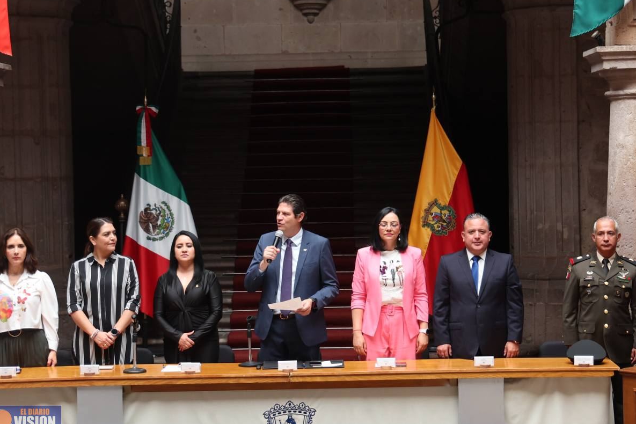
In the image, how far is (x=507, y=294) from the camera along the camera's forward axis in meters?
6.32

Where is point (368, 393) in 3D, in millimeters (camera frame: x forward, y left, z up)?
(5497, -262, -943)

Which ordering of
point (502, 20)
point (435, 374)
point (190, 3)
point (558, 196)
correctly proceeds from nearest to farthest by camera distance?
point (435, 374), point (558, 196), point (502, 20), point (190, 3)

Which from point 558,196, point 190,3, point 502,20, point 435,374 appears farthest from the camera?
point 190,3

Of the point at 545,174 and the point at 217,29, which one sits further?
the point at 217,29

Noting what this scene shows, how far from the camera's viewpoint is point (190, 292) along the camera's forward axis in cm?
643

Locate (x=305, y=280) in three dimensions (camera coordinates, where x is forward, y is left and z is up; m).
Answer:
(6.35, 0.08, -0.41)

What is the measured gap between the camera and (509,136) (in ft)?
31.8

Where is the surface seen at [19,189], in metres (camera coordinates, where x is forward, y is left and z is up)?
(9.23, 2.60, 0.20)

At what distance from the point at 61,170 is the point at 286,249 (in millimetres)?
3788

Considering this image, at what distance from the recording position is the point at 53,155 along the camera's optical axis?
9436 mm

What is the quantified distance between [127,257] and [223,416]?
1.40 meters

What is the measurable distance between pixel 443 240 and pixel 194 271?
276 cm

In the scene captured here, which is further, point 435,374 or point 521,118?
point 521,118

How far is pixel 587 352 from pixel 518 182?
3943 millimetres

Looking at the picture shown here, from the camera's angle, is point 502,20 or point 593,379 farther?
point 502,20

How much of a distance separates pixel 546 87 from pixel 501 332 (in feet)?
12.0

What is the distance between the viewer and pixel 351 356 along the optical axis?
8833 mm

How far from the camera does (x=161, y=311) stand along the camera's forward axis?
646 centimetres

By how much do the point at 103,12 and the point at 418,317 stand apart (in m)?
6.04

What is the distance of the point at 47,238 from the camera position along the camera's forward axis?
365 inches

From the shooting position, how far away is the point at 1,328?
20.4 feet

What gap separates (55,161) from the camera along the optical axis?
9444mm
